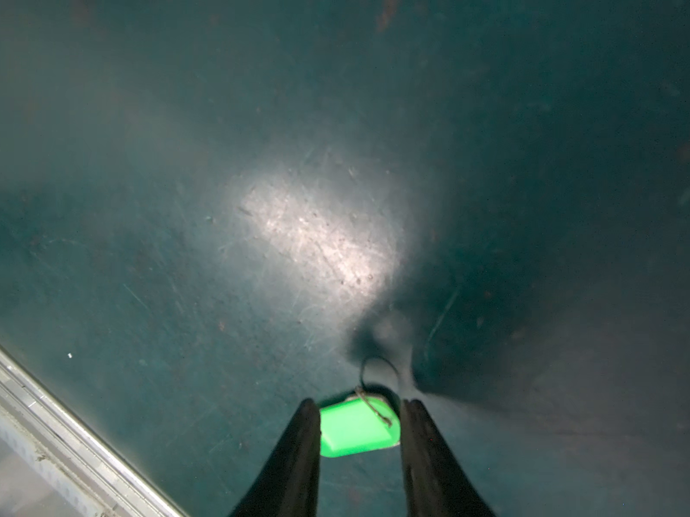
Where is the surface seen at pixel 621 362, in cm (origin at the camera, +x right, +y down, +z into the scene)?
(7.6, 2.7, 7.8)

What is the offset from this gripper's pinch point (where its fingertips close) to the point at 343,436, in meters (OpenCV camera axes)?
(-0.005, 0.020, 0.025)

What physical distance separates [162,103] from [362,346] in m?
0.11

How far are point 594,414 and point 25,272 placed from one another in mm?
291

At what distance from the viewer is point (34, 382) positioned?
9.31 inches

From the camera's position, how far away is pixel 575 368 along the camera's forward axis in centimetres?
8.3

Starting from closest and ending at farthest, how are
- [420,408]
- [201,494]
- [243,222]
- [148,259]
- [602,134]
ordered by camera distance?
[602,134] → [420,408] → [243,222] → [148,259] → [201,494]

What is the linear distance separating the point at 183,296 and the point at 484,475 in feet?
0.47

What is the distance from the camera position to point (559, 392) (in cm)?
8.7

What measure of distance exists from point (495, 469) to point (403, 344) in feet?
0.18

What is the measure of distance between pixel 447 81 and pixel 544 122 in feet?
0.08

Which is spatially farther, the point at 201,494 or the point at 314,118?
the point at 201,494

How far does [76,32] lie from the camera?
11.3 centimetres

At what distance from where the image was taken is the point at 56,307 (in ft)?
0.61

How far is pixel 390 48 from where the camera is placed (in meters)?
0.07

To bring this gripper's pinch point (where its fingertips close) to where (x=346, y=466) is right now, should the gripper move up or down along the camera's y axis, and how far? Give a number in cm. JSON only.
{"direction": "down", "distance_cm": 3.9}

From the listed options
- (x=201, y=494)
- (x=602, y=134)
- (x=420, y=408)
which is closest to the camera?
(x=602, y=134)

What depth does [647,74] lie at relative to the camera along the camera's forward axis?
2.30 inches

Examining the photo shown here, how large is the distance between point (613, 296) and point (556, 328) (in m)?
0.02

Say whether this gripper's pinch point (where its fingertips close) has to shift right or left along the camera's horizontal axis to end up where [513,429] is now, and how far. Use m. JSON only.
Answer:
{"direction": "right", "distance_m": 0.052}

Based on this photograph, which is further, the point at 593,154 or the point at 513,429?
the point at 513,429

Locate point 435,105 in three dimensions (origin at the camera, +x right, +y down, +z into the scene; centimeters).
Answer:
(2.4, -3.8, 7.5)

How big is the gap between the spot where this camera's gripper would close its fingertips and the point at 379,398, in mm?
17

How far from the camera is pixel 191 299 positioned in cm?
13.7

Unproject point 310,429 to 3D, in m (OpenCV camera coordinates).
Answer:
(-0.010, 0.049, 0.092)

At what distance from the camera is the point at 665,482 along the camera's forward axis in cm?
8.3

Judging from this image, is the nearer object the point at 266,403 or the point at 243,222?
the point at 243,222
